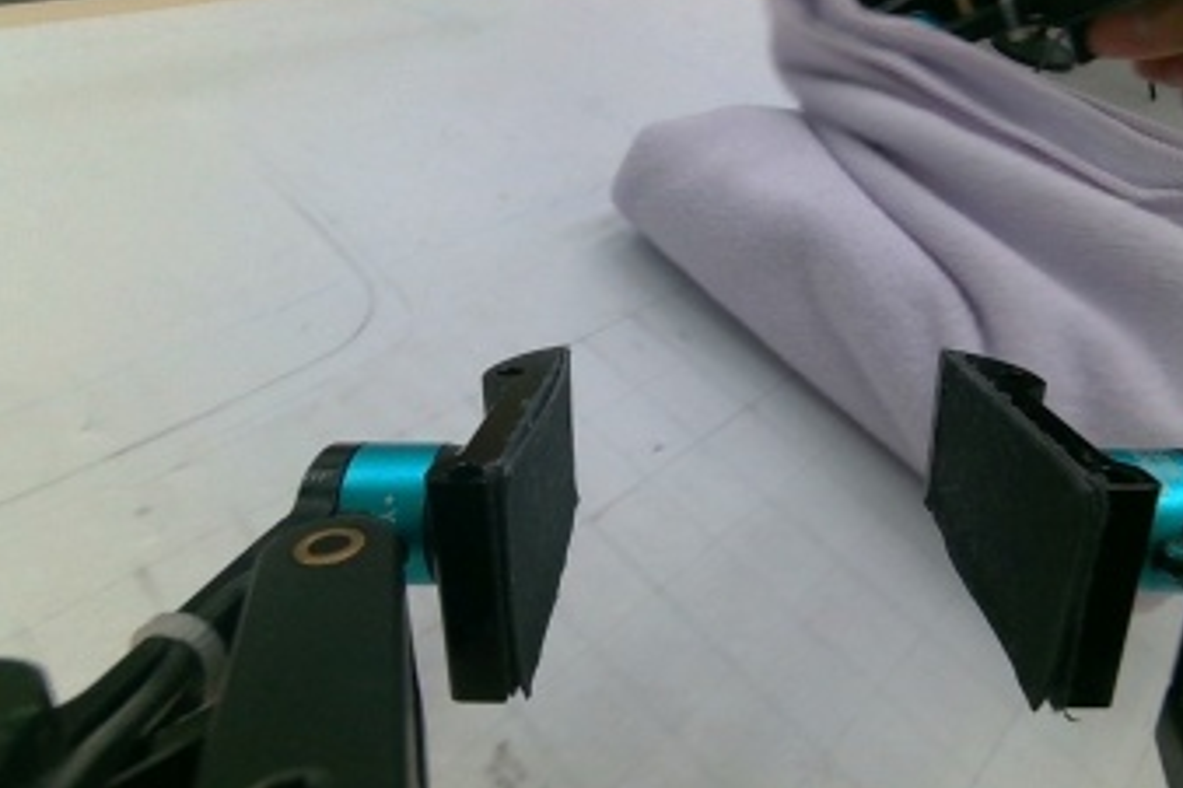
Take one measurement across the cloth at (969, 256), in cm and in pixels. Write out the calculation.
Actual span ≈ 11.2 cm
Edges: (879, 439), (1053, 88)
Apparent span = √((1053 - 879)² + (439 - 88)²) = 392 px
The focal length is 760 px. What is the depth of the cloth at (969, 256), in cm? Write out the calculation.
Distance = focal length × actual span / apparent span = 760 × 11.2 / 392 = 21.7 cm
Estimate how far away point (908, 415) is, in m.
0.194
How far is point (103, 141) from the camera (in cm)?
25.0
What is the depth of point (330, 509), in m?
0.076
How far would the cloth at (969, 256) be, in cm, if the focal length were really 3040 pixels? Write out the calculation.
Distance = focal length × actual span / apparent span = 3040 × 11.2 / 392 = 86.9 cm
